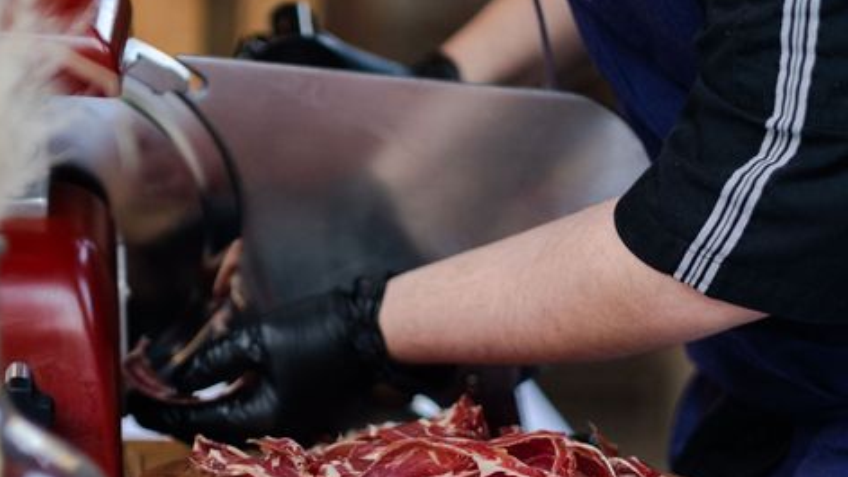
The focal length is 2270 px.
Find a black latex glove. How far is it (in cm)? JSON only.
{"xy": [288, 373], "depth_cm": 136.3}
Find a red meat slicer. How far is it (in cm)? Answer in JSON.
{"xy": [188, 206], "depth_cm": 147.5}
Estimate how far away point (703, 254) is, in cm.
120.3
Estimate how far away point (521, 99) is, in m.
1.453
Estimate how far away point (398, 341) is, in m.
1.362
